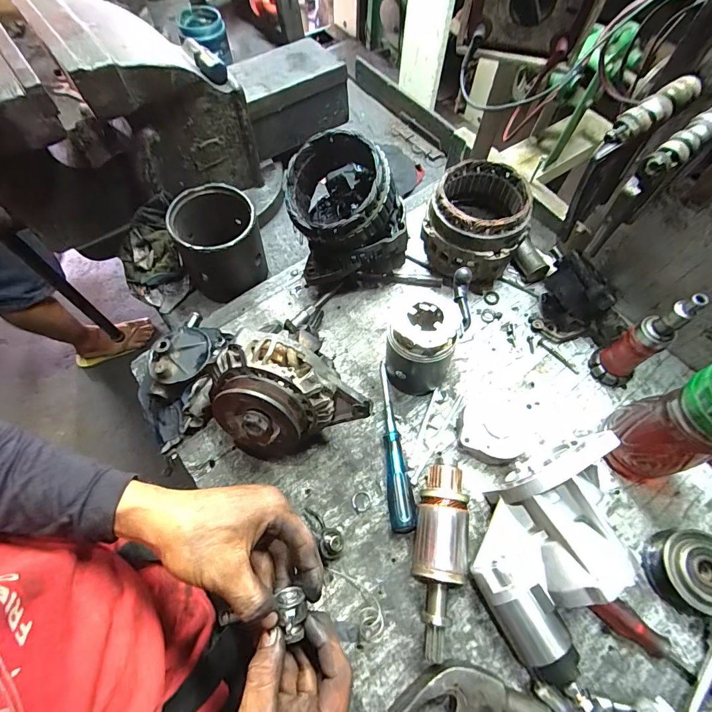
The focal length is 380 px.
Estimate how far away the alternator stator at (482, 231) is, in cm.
52.3
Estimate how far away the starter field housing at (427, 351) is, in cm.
44.8
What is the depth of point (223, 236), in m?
0.48
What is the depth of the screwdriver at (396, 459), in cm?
44.3
